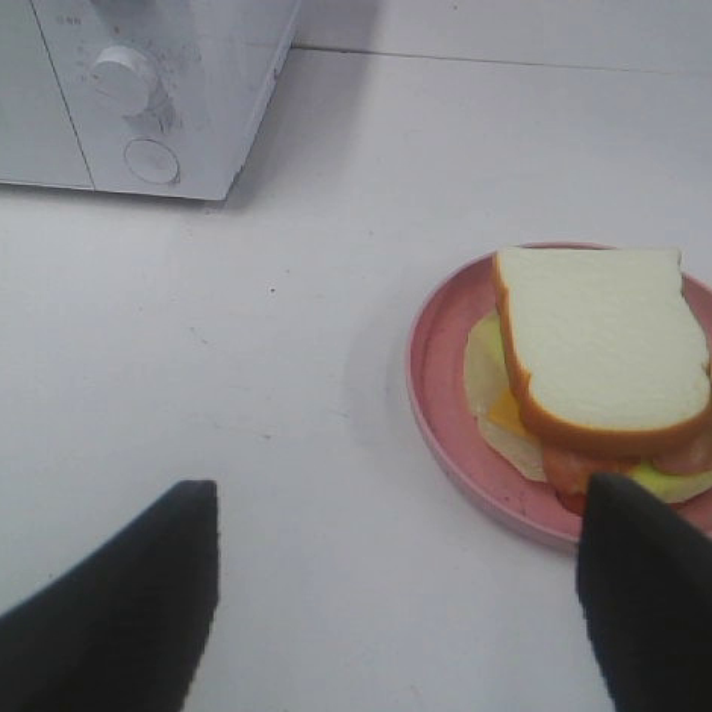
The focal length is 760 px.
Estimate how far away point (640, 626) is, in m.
0.10
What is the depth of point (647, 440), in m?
0.37
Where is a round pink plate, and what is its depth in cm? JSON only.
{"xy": [524, 503], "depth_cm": 39.1}
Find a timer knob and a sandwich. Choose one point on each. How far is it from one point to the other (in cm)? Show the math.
Timer knob: at (128, 82), depth: about 44.0 cm
Sandwich: at (588, 374), depth: about 38.6 cm
Offset in the image plane: about 30.2 cm
Depth offset = 44.0 - 38.6 = 5.4 cm
Total distance = sqrt(offset in the image plane^2 + depth offset^2) = sqrt(30.2^2 + 5.4^2) = 30.7 cm
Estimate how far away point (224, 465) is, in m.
0.41
